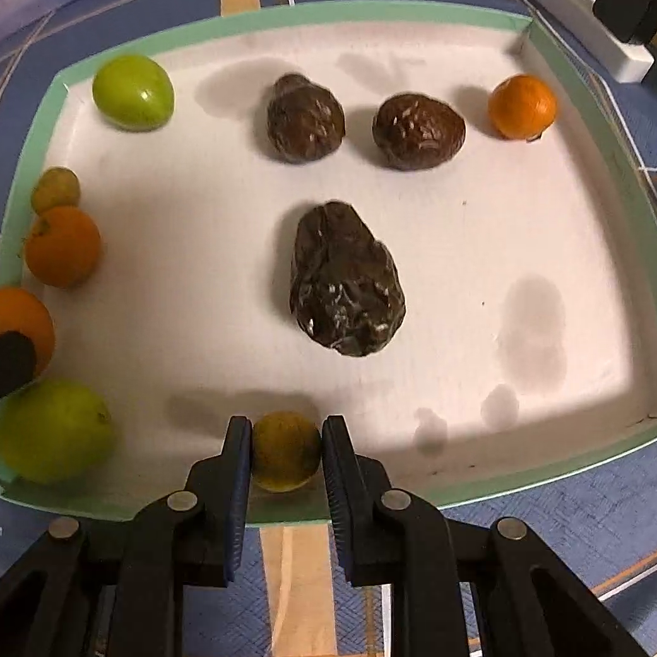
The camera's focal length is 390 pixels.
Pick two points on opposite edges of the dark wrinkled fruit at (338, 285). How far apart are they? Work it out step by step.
Real size ≈ 3.7 cm
Opposite edges: (296, 321), (384, 246)
Size in pixels = sqrt((384 - 296)^2 + (321 - 246)^2) = 116 px
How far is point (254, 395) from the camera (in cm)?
14.1
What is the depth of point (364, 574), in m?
0.063
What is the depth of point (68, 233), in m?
0.138
